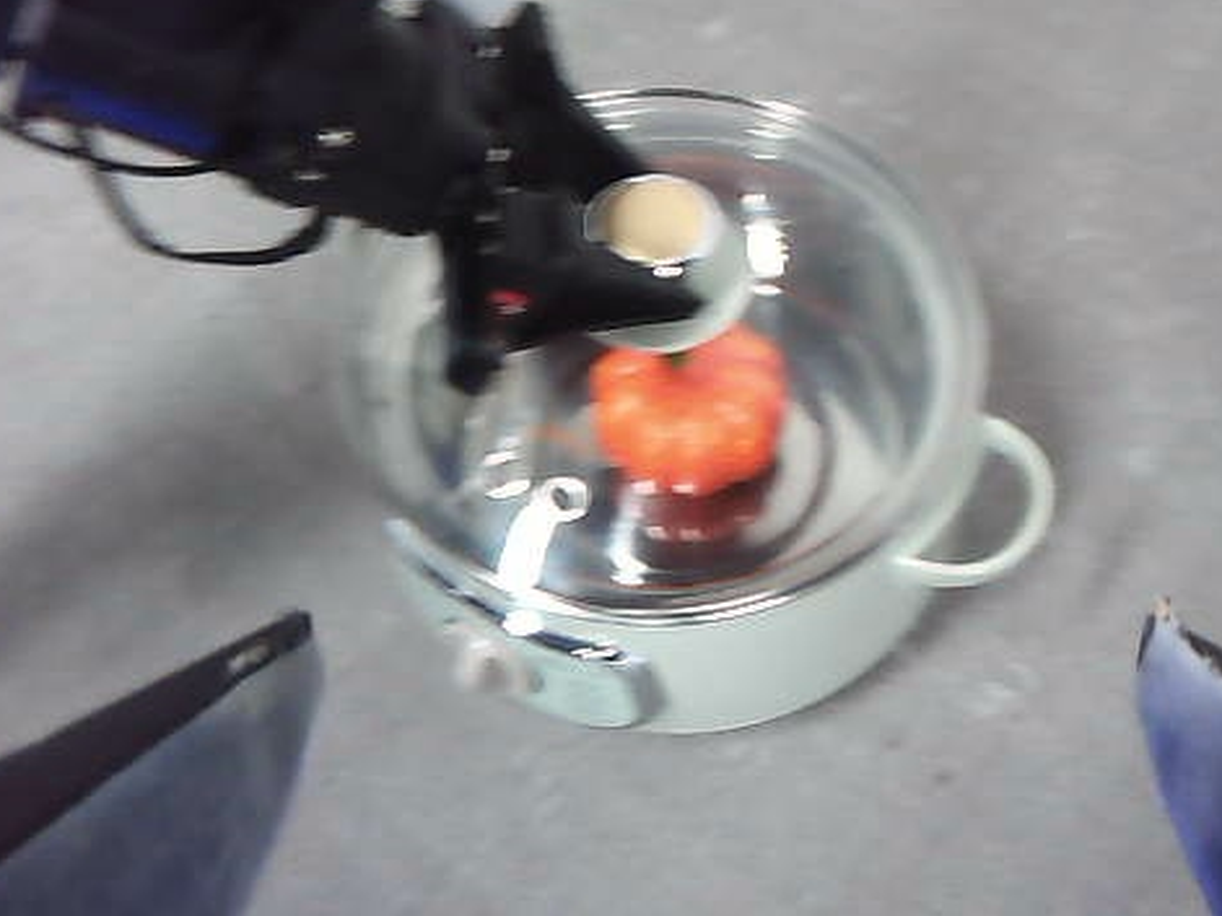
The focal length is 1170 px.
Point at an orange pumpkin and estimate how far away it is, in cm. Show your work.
Location: (688, 421)
Endpoints: (597, 433), (786, 397)
Span in pixels = √((786 − 597)² + (433 − 397)²) = 192 px
Physical span ≈ 7.7 cm
Distance = focal length × physical span ÷ span in pixels = 1170 × 7.7 ÷ 192 = 46.9 cm
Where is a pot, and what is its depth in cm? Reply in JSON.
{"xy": [600, 603], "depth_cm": 38.5}
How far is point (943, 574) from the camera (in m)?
0.403
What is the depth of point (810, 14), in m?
0.730
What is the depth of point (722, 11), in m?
0.734
